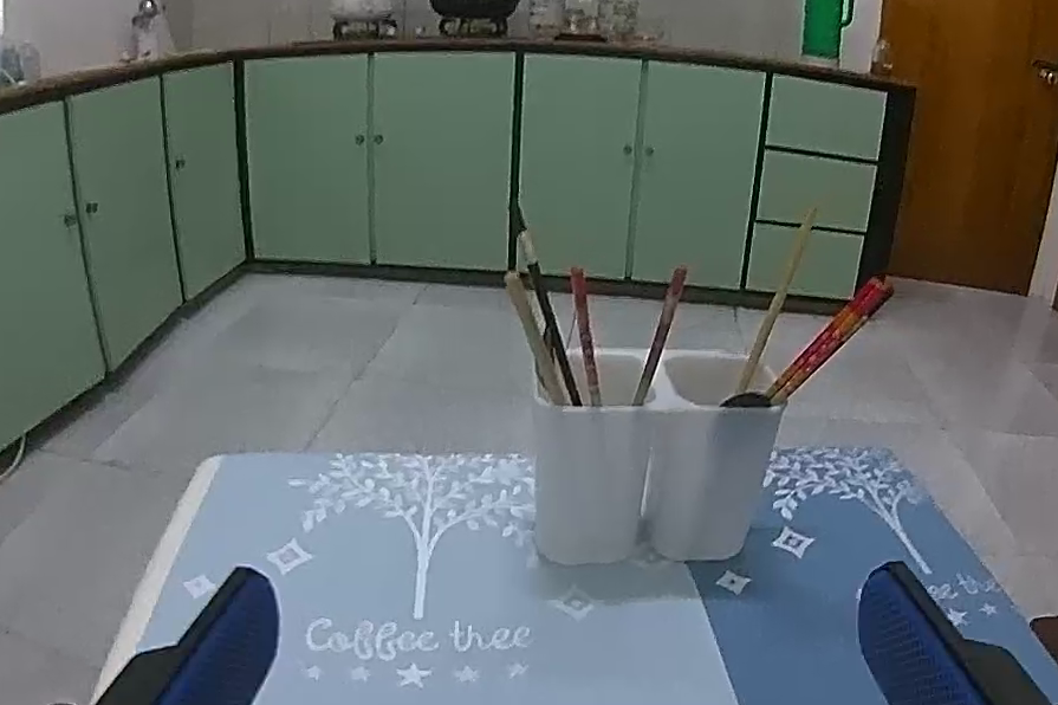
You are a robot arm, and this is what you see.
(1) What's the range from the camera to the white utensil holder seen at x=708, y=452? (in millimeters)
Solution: 429 mm
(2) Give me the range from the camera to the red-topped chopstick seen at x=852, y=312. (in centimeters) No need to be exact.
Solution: 37 cm
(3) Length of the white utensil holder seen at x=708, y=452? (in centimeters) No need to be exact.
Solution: 14 cm
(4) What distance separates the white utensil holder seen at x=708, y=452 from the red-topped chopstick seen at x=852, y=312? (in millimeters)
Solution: 121 mm
